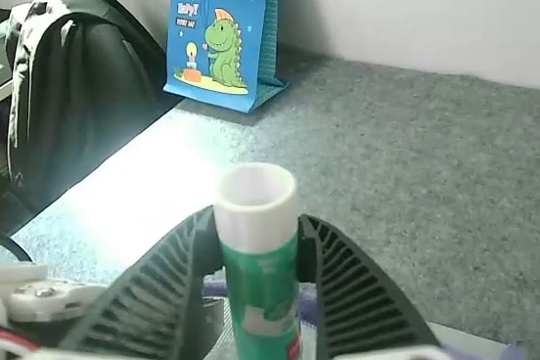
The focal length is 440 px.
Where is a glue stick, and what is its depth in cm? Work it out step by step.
Location: (259, 325)
Edge pixels: (226, 275), (295, 273)
Apparent size = √((295 − 226)² + (275 − 273)²) = 69 px
True size ≈ 2.0 cm
Depth = focal length × true size ÷ apparent size = 440 × 2.0 ÷ 69 = 12.8 cm
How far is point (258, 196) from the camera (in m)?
0.124
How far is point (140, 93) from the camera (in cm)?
81.0
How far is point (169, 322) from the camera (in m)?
0.085
